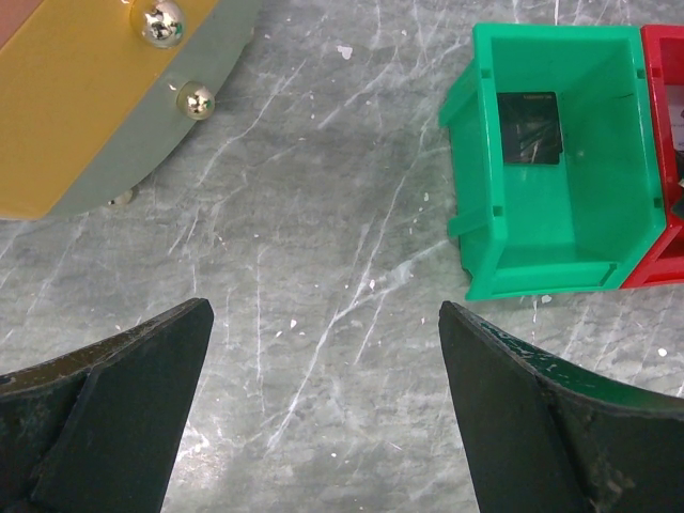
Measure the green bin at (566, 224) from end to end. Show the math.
Physical span ≈ 18.2 cm
Endpoints: (541, 26), (561, 290)
Apparent span = sqrt((561 - 541)^2 + (290 - 26)^2) = 265 px
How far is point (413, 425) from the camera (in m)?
0.319
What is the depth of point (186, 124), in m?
0.288
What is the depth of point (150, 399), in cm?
9.9
